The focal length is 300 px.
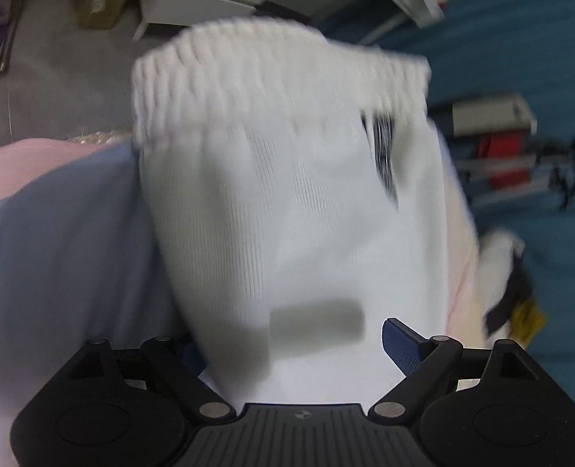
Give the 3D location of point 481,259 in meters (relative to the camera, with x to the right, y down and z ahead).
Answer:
(0.817, 0.099, 1.063)

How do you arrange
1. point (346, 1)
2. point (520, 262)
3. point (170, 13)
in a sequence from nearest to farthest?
point (170, 13) → point (520, 262) → point (346, 1)

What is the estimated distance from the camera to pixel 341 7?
1.48 meters

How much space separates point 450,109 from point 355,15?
87.8 centimetres

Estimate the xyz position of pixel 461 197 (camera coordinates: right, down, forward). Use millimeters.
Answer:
(360, -80, 540)

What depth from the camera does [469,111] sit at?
3.577 feet

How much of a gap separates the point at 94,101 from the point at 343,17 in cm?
152.9

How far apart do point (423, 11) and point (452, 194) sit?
3.992 ft

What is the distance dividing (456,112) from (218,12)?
43.90 inches

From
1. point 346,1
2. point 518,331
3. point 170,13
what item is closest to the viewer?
point 170,13

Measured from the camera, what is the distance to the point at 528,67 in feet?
3.22

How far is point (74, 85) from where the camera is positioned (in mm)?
720

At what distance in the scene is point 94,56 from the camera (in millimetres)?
765

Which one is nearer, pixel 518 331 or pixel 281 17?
pixel 518 331

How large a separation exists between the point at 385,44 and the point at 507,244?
1.34m

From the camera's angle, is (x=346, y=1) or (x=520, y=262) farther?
(x=346, y=1)

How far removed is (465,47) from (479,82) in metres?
0.22

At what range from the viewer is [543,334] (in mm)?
1162

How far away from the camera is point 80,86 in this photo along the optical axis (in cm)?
73.5

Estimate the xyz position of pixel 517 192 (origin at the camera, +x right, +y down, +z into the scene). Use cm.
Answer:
(105.4, -21.2, 106.7)

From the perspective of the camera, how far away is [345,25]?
1501 millimetres

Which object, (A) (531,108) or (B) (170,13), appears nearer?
(B) (170,13)

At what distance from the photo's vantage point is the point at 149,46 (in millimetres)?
910
